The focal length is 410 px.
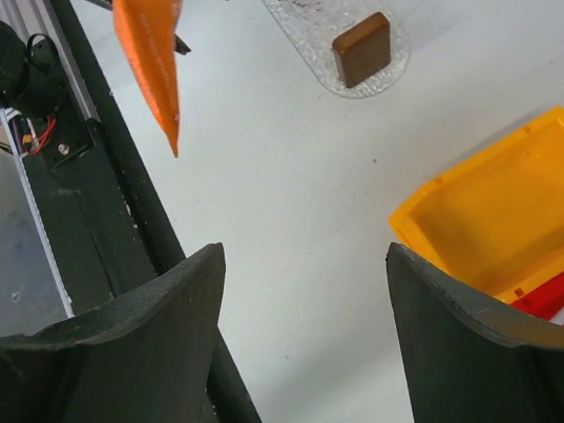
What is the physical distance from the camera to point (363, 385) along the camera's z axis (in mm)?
415

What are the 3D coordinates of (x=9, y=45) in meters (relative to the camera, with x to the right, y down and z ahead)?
(-0.313, -0.191, 0.485)

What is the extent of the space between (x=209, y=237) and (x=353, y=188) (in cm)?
17.9

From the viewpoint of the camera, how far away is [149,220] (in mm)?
530

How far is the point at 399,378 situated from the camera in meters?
0.406

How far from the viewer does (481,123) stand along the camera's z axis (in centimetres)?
42.9

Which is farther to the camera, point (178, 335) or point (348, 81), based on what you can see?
point (348, 81)

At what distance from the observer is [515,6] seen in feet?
1.452

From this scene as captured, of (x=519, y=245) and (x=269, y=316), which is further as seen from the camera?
(x=269, y=316)

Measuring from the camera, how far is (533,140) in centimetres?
36.3

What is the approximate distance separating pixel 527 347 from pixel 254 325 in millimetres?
423

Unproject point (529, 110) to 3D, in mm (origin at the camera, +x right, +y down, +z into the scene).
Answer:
(265, -108, 418)

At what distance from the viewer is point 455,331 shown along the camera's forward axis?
0.080 m

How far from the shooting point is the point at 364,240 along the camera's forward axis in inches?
17.36

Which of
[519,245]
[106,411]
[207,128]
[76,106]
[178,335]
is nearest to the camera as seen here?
[106,411]

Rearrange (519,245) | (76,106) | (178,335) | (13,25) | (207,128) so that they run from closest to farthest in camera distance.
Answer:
(178,335)
(519,245)
(207,128)
(76,106)
(13,25)

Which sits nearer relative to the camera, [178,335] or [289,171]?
[178,335]

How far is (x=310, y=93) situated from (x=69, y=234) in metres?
0.356

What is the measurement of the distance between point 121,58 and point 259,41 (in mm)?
206

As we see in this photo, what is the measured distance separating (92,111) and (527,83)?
550 mm

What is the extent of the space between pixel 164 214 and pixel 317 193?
0.197 m

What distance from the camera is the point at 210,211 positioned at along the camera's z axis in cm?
50.0

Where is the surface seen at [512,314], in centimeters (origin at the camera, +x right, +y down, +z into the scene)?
(4.7, 2.1, 8.1)
